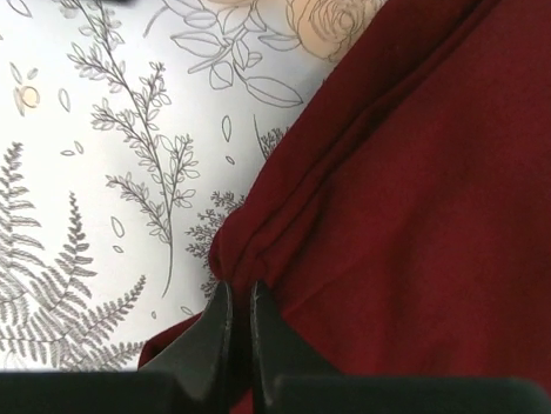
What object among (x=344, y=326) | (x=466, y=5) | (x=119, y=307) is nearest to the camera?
(x=466, y=5)

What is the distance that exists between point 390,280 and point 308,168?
1.91 inches

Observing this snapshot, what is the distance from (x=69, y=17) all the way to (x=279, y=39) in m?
0.075

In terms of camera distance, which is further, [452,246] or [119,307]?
[119,307]

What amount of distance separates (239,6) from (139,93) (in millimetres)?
46

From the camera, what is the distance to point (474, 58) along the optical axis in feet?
0.464

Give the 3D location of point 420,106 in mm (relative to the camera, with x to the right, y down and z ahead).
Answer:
(44, -31, 146)

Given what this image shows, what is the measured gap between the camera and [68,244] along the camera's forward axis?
18.4 cm

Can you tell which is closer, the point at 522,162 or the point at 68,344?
the point at 522,162

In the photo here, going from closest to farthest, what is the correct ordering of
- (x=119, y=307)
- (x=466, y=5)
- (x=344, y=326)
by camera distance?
(x=466, y=5) < (x=344, y=326) < (x=119, y=307)

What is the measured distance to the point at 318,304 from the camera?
16.8 cm

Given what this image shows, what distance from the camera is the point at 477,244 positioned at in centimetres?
15.6

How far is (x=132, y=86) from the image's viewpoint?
16.5cm

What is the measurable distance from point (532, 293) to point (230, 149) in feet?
0.372

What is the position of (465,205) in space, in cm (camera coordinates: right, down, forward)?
(6.2, 0.0, 15.3)

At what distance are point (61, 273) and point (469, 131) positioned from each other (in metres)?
0.163

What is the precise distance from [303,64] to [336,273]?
0.236 feet

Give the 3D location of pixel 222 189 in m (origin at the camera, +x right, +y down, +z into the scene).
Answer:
(-0.020, -0.006, 0.171)

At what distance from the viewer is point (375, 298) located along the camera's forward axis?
16.4 centimetres

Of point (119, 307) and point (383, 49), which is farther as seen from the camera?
point (119, 307)

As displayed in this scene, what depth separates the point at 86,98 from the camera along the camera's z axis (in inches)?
6.61

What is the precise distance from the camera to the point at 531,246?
15.3 centimetres

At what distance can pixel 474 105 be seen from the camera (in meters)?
0.145
